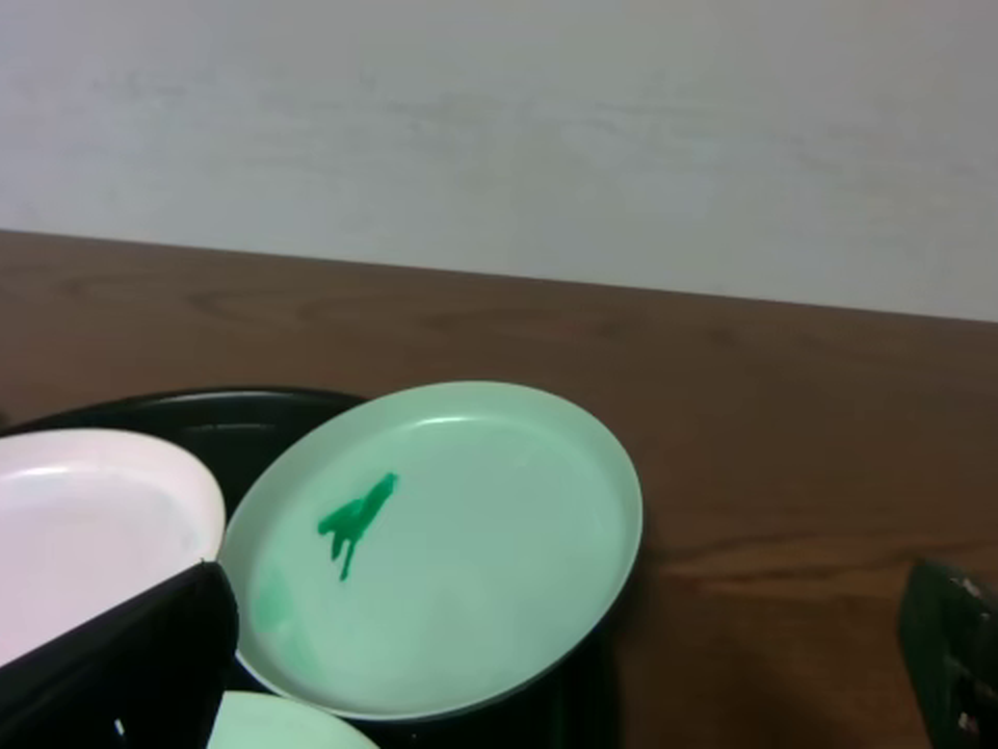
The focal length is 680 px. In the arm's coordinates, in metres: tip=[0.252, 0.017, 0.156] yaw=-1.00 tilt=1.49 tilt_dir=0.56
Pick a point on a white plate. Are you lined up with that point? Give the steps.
White plate: at (40, 546)
Spot straight below the gripper: below the image
Gap right in the image ≈ -0.233 m
Gap up in the image ≈ 0.165 m
Image right, in the arm's axes = (cos(yaw), sin(yaw)) = (cos(-1.00), sin(-1.00)) = (0.540, -0.841)
Image up, in the arm's axes = (-sin(yaw), cos(yaw)) = (0.841, 0.540)
Move = gap right · image right + gap up · image up = -0.233 · (0.540, -0.841) + 0.165 · (0.841, 0.540) = (0.013, 0.285) m
New position = tip + move = (0.252, 0.017) + (0.013, 0.285) = (0.265, 0.302) m
Distance to move = √(0.013² + 0.285²) = 0.285 m
Lined up (within 0.02 m)? 0.285 ≥ 0.02, so no
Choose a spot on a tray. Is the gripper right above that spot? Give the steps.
Tray: at (188, 412)
Spot straight below the gripper: below the image
Gap right in the image ≈ -0.200 m
Gap up in the image ≈ 0.252 m
Image right, in the arm's axes = (cos(yaw), sin(yaw)) = (cos(-1.00), sin(-1.00)) = (0.540, -0.841)
Image up, in the arm's axes = (-sin(yaw), cos(yaw)) = (0.841, 0.540)
Move = gap right · image right + gap up · image up = -0.200 · (0.540, -0.841) + 0.252 · (0.841, 0.540) = (0.104, 0.304) m
New position = tip + move = (0.252, 0.017) + (0.104, 0.304) = (0.356, 0.321) m
Distance to move = √(0.104² + 0.304²) = 0.321 m
Lined up (within 0.02 m)? 0.321 ≥ 0.02, so no
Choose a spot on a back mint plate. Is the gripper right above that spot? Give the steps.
Back mint plate: at (439, 546)
Spot straight below the gripper: below the image
Gap right in the image ≈ -0.046 m
Gap up in the image ≈ 0.163 m
Image right, in the arm's axes = (cos(yaw), sin(yaw)) = (cos(-1.00), sin(-1.00)) = (0.540, -0.841)
Image up, in the arm's axes = (-sin(yaw), cos(yaw)) = (0.841, 0.540)
Move = gap right · image right + gap up · image up = -0.046 · (0.540, -0.841) + 0.163 · (0.841, 0.540) = (0.112, 0.127) m
New position = tip + move = (0.252, 0.017) + (0.112, 0.127) = (0.364, 0.144) m
Distance to move = √(0.112² + 0.127²) = 0.169 m
Lined up (within 0.02 m)? 0.169 ≥ 0.02, so no
